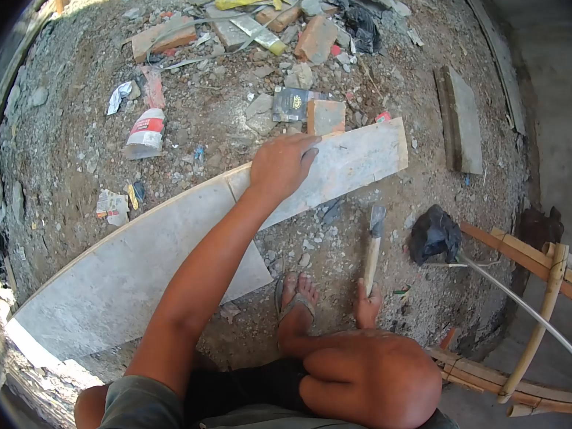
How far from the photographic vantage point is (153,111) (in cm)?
39.0

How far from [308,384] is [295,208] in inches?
12.41

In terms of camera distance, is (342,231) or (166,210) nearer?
(166,210)

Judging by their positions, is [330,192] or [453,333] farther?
[453,333]

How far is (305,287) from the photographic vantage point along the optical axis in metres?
0.537

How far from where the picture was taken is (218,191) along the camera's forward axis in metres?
0.385

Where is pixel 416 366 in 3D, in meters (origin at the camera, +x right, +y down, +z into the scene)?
(0.131, 0.156, 0.163)

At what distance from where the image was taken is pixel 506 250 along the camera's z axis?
508 mm

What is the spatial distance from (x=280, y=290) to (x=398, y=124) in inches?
19.16

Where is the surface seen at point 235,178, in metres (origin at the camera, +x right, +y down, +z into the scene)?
(-0.091, -0.064, 0.395)

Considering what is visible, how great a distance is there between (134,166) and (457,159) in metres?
0.967

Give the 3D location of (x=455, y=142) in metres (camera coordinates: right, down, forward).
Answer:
(0.589, -0.259, 0.603)

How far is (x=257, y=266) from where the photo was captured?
45.4 cm

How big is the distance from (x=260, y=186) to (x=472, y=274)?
1087 millimetres

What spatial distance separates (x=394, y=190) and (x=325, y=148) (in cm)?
28.7

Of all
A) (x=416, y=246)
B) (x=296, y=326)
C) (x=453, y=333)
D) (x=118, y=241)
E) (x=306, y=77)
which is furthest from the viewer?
(x=453, y=333)

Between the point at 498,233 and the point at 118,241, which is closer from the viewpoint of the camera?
the point at 118,241

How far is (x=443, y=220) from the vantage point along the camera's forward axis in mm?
559

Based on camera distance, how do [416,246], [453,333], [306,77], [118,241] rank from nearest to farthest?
1. [118,241]
2. [306,77]
3. [416,246]
4. [453,333]

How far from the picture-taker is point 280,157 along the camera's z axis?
0.352m

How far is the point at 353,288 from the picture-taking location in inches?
23.29

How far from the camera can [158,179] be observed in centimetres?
44.5

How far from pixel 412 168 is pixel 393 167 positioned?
0.181 m
